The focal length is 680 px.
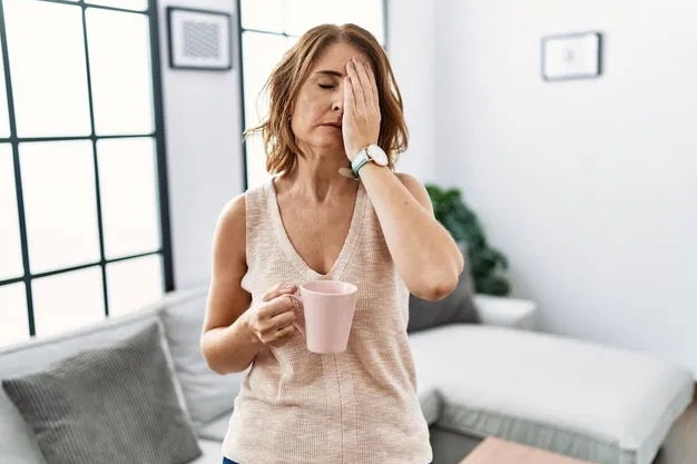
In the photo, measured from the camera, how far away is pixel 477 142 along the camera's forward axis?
13.1ft

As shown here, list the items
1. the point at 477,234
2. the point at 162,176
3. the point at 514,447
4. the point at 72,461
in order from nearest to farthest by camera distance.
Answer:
the point at 72,461
the point at 514,447
the point at 162,176
the point at 477,234

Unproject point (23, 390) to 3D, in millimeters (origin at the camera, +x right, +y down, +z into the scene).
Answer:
(-840, 409, 1747)

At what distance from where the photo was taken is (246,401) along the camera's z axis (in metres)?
1.02

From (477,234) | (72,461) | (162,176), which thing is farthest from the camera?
(477,234)

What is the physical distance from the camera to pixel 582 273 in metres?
3.69

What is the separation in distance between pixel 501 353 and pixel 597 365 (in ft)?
1.24

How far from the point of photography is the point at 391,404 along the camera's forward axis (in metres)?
0.97

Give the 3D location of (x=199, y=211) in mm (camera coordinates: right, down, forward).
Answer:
(-585, -79, 2657)

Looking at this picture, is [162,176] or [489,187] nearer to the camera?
[162,176]

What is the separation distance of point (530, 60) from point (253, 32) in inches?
64.7

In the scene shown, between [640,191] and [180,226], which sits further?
[640,191]

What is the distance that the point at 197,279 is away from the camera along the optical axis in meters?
2.69

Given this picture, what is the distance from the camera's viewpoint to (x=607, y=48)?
3.46 meters

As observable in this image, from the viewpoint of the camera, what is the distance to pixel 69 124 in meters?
2.25

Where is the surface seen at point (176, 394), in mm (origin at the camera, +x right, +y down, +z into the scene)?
(-523, 495, 2053)

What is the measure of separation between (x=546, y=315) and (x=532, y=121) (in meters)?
1.11

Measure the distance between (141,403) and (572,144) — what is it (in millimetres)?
2650

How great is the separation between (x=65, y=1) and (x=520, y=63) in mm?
2460

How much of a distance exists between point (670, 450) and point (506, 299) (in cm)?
103

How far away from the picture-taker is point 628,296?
355 cm

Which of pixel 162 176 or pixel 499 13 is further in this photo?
pixel 499 13

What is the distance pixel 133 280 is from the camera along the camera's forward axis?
8.25ft
